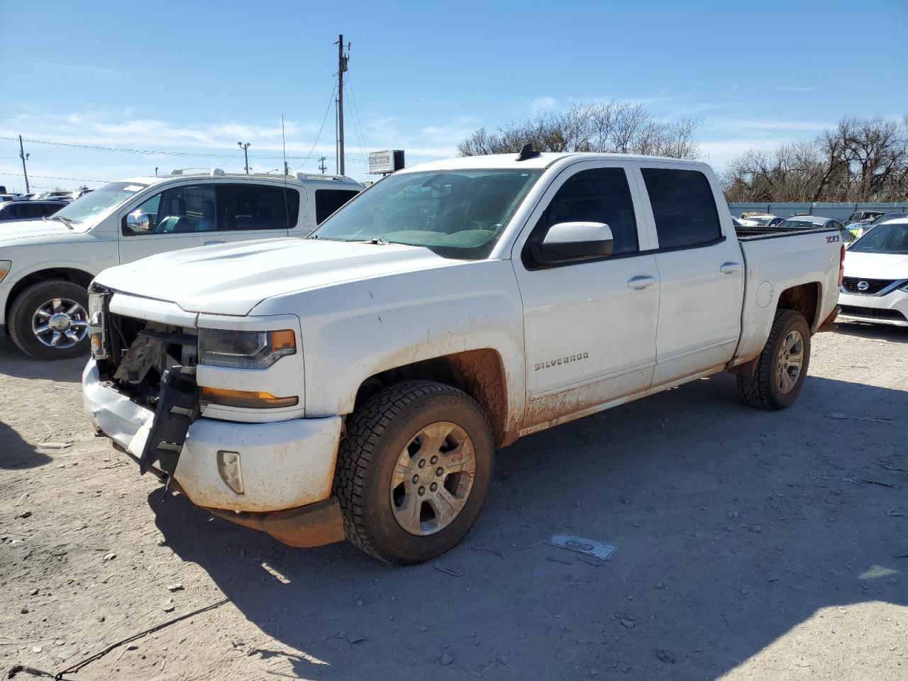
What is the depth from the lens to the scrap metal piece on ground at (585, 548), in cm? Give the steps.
Edge pixels: (549, 538), (613, 554)
True size across the line of sight ≈ 32.9 cm
Size in pixels = √((613 − 549)² + (554 − 538)²) = 66 px
Focal length ≈ 730 px
Distance = focal length × true size / size in pixels = 730 × 32.9 / 66 = 363.9 cm
